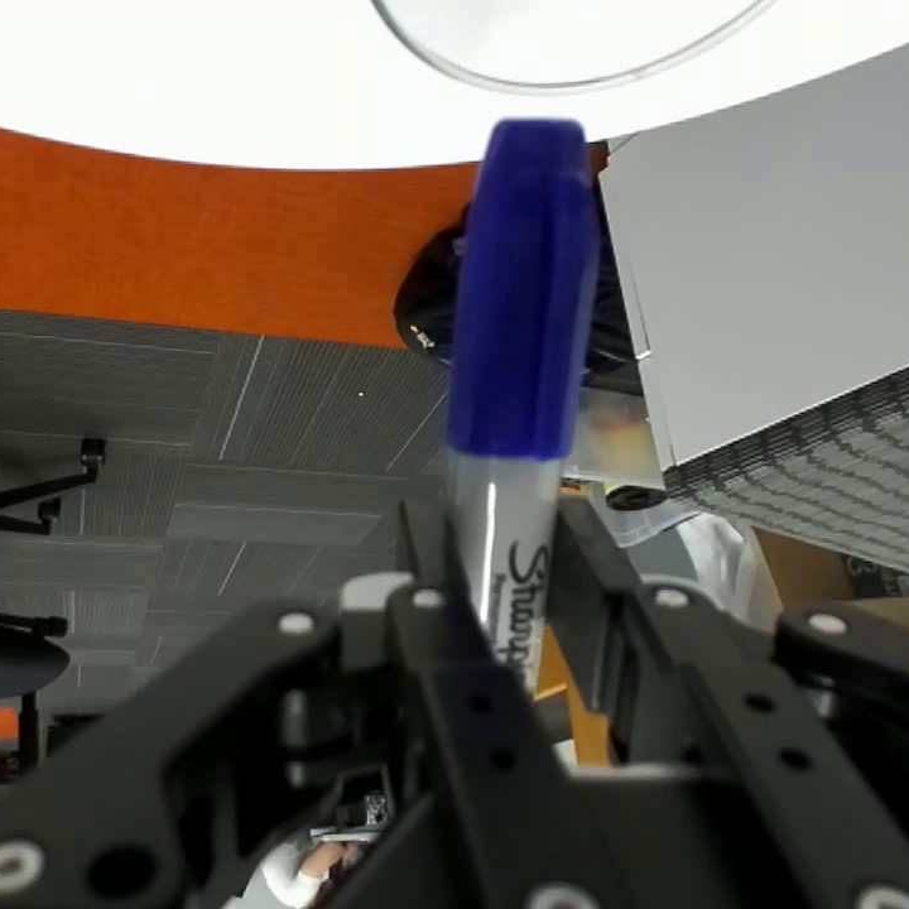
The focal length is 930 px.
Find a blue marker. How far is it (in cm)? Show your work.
Position in the image: (527, 282)
Endpoints: (451, 390), (577, 409)
Apparent size = √((577 - 451)² + (409 - 390)²) = 127 px
Physical size ≈ 1.8 cm
Distance from the camera = focal length · physical size / apparent size = 930 · 1.8 / 127 = 13.2 cm
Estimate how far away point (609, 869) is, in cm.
7.3
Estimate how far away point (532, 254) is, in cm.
12.0
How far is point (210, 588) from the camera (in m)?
3.632
